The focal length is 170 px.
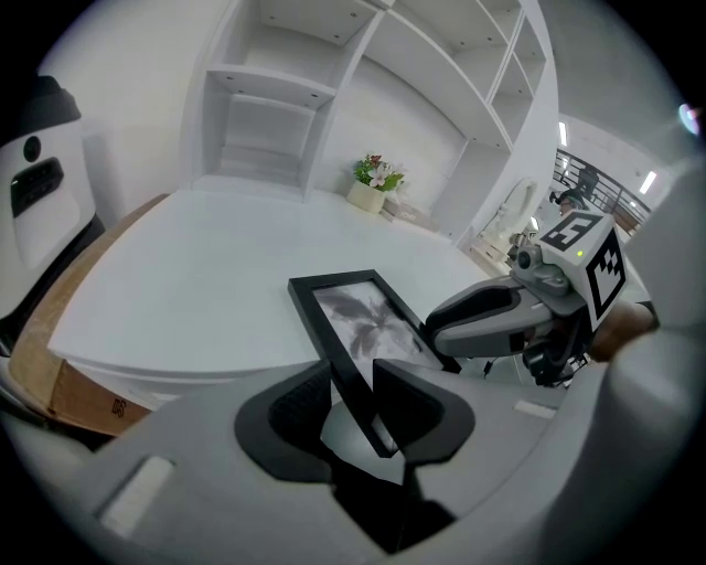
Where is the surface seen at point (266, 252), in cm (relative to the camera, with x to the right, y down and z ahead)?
(-11.0, -3.6, 19.5)

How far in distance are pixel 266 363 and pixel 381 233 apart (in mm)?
382

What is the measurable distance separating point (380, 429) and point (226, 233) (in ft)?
0.906

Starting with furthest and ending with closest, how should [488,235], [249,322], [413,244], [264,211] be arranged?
[488,235]
[413,244]
[264,211]
[249,322]

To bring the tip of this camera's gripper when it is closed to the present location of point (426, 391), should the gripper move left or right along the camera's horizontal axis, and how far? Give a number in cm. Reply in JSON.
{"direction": "right", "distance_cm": 2.5}

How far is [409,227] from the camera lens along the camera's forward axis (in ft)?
1.915

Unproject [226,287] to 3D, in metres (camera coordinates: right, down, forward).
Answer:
(-0.120, 0.007, 0.136)

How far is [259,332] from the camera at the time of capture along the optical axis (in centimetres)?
12.0

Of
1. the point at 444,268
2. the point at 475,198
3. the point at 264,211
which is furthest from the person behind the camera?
the point at 475,198

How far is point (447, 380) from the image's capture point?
6.8 centimetres

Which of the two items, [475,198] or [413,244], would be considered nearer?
[413,244]

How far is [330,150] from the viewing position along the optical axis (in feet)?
1.629

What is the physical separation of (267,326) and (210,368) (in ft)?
0.178

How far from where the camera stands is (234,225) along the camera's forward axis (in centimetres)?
21.0

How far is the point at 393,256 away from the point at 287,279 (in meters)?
0.225

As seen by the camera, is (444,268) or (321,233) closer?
(321,233)

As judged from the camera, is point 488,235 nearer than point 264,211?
No

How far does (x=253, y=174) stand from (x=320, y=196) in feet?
0.700

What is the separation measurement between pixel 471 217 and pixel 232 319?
0.894 meters

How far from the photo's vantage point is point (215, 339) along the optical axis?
0.099 meters

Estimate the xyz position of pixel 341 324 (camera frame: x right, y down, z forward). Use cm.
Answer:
(-1.0, 4.0, 14.4)

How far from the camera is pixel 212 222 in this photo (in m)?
0.196

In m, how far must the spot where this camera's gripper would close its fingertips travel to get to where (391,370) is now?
0.024

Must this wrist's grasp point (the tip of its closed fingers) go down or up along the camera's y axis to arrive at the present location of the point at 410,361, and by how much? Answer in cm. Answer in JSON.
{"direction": "down", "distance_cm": 2.1}

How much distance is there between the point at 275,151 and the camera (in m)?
0.435

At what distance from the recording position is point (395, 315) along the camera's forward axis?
0.561ft

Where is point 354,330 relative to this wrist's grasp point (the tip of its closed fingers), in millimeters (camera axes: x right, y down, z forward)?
(-7, -9, 34)
